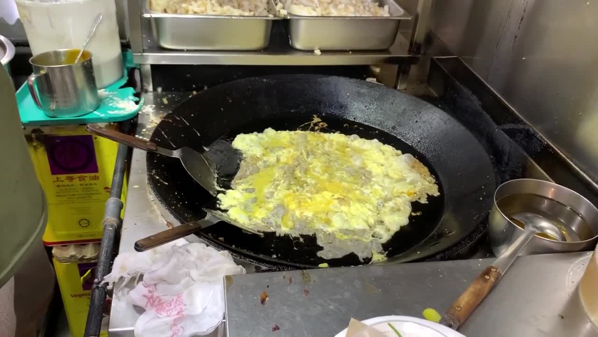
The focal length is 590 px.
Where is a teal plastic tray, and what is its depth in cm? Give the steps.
Position in the image: (104, 113)
Edges: (21, 115), (142, 99)
Span in pixels = √((142 - 21)² + (115 - 99)²) = 122 px
True span ≈ 31.5 cm
Distance from the camera = focal length · true span / span in pixels = 590 · 31.5 / 122 = 152.3 cm
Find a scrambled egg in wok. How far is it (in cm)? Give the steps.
Position in the image: (325, 189)
Edges: (234, 180), (437, 195)
Span in pixels = √((437 - 234)² + (195 - 180)²) = 204 px
True span ≈ 49.4 cm
Distance from the camera = focal length · true span / span in pixels = 590 · 49.4 / 204 = 142.9 cm
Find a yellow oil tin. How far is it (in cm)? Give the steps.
Position in the image: (73, 180)
Edges: (66, 125), (81, 241)
Span in pixels = √((81 - 66)² + (241 - 125)²) = 117 px
True span ≈ 31.9 cm
Distance from the camera = focal length · true span / span in pixels = 590 · 31.9 / 117 = 160.9 cm
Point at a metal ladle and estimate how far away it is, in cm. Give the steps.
Position in the image: (497, 268)
Edges: (444, 325), (545, 218)
Span in pixels = √((545 - 444)² + (325 - 218)²) = 147 px
True span ≈ 24.8 cm
Distance from the camera = focal length · true span / span in pixels = 590 · 24.8 / 147 = 99.5 cm
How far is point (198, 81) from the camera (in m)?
1.72
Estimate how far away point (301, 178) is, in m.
1.46
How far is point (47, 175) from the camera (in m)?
1.60
